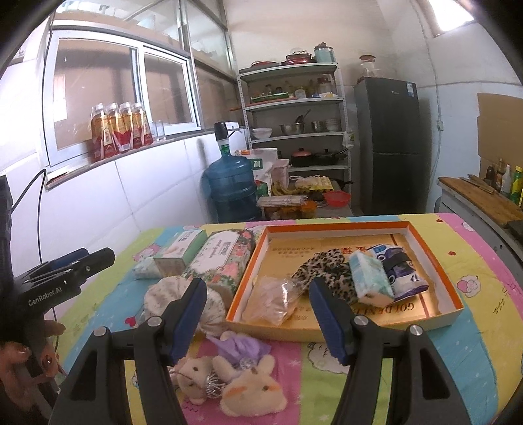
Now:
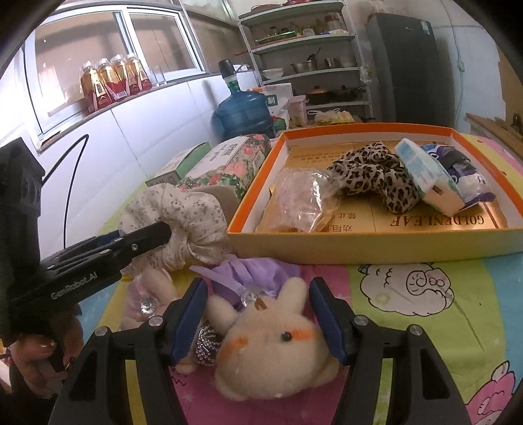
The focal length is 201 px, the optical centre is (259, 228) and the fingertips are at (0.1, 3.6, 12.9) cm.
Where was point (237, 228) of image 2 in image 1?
[231, 316]
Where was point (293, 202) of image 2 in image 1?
[269, 304]
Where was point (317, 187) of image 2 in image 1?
[285, 294]
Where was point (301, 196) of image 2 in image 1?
[274, 301]
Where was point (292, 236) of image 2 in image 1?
[267, 328]
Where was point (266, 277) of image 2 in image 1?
[251, 350]
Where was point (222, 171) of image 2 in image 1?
[221, 272]
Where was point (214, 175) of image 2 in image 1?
[215, 275]
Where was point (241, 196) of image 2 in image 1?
[234, 292]
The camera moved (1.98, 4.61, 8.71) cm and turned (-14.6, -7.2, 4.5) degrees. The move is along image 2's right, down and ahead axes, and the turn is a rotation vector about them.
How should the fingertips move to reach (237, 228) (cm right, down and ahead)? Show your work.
In image 1: (231, 316)
Lens distortion: too large to triangulate
Depth by eye ≈ 15.5 cm
Right of the camera = (x - centre x) · depth / focal length = (237 - 259) · 15.5 / 201 = -1.7 cm
Down from the camera = (y - centre y) · depth / focal length = (228 - 228) · 15.5 / 201 = 0.0 cm
Offset = (right, down, depth) - fingertips = (-1.7, 0.0, 15.5) - (0.1, 3.6, 12.9) = (-1.8, -3.6, 2.6) cm
Between the fingers? no
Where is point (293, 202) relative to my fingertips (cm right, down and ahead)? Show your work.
In image 1: (269, 304)
Lens distortion: too large to triangulate
Depth by eye ≈ 14.9 cm
Right of the camera = (x - centre x) · depth / focal length = (293 - 259) · 14.9 / 201 = 2.5 cm
Down from the camera = (y - centre y) · depth / focal length = (202 - 228) · 14.9 / 201 = -1.9 cm
Offset = (right, down, depth) - fingertips = (2.5, -1.9, 14.9) - (0.1, 3.6, 12.9) = (2.4, -5.5, 2.0) cm
Between the fingers? no
